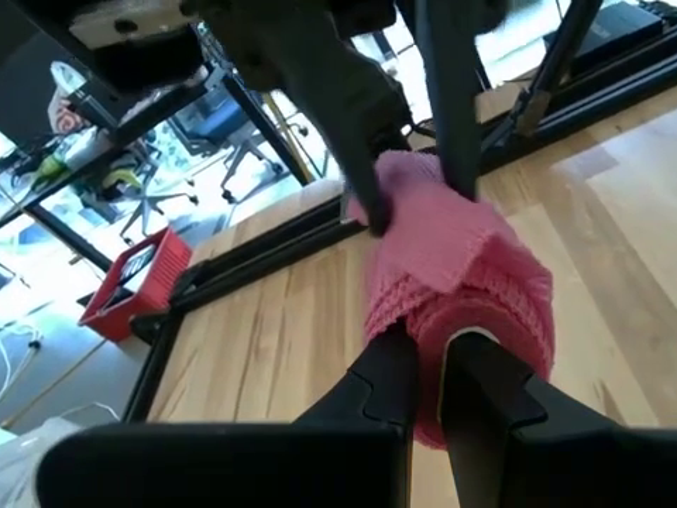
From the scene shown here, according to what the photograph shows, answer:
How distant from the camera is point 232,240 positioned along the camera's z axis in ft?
2.469

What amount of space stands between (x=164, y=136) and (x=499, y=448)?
340.4 centimetres

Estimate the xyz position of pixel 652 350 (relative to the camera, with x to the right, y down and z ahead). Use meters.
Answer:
(0.204, 0.063, 0.280)

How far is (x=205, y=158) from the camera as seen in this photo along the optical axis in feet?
10.620

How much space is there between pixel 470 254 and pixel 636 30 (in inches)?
21.59

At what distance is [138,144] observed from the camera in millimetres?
3100

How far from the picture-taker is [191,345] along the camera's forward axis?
1.988ft

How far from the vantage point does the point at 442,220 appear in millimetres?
103

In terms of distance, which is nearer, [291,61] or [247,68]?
[291,61]

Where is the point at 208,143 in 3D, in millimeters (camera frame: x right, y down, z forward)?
(-796, -681, 2879)

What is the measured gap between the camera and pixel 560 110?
18.97 inches

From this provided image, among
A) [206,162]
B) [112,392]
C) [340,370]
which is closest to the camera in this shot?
[340,370]

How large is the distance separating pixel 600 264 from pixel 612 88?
0.728 feet

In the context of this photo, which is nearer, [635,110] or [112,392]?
[635,110]

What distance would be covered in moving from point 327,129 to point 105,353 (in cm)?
276.2

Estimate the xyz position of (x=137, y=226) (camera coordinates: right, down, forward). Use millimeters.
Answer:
(-1437, -197, 3391)

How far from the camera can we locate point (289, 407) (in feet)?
1.412

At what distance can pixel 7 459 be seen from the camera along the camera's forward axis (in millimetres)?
322

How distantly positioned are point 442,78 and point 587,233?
0.319 m

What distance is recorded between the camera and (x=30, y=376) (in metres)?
2.858

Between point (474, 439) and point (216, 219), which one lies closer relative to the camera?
point (474, 439)

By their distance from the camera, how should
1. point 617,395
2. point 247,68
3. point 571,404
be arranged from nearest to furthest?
point 571,404
point 247,68
point 617,395

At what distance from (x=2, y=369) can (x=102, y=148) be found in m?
2.118
